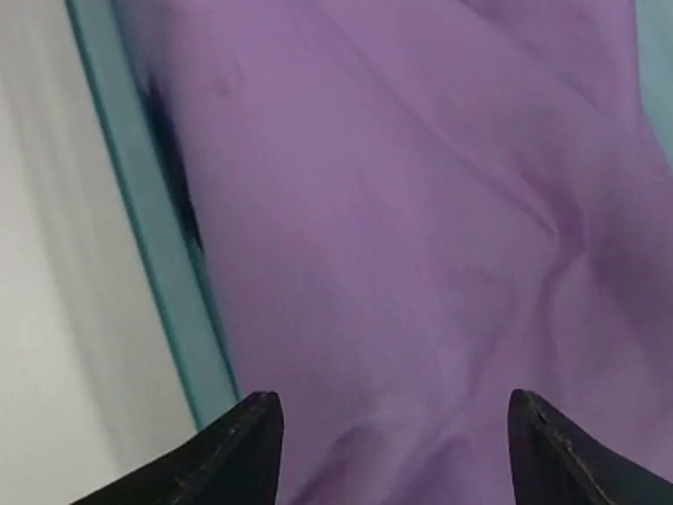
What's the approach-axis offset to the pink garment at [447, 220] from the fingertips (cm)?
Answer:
9.2 centimetres.
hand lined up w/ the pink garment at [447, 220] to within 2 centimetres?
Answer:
No.
